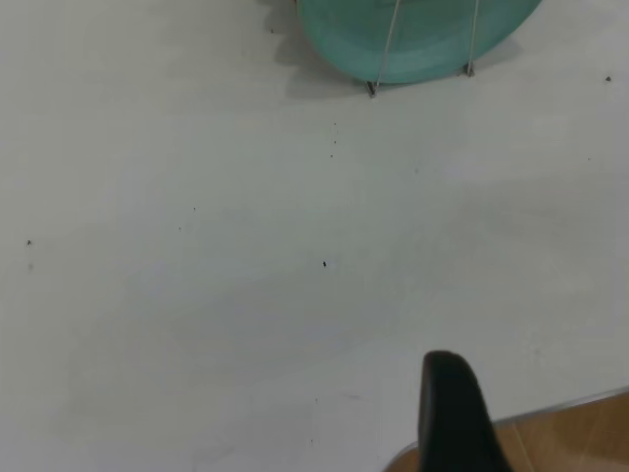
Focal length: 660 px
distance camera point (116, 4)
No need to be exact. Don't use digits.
Sixty-one centimetres
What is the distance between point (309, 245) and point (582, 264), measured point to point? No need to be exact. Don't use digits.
Twenty centimetres
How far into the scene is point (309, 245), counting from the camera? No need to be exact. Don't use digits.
Forty-nine centimetres
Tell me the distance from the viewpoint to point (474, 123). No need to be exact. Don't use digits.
Fifty-five centimetres
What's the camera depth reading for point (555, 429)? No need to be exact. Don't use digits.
Forty-two centimetres
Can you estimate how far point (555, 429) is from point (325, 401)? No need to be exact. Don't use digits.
Fifteen centimetres
